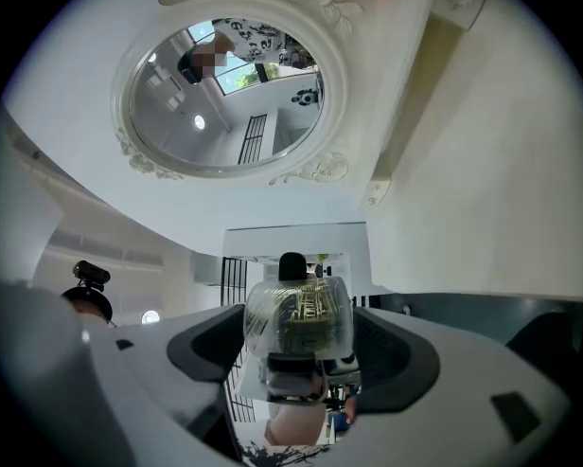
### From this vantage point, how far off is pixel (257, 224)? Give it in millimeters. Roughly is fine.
1191mm.

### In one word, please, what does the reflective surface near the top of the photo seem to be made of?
Glass

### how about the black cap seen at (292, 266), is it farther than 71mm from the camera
Yes.

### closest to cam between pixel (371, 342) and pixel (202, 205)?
Pixel (371, 342).

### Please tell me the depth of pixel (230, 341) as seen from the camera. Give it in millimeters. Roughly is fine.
82mm.

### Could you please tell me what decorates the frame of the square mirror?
The mirror is oval; its frame has floral carvings.

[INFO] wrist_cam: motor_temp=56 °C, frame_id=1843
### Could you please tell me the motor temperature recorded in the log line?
56 °C

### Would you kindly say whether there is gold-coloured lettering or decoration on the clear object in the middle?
Yes, the clear object in the middle has gold-coloured markings.

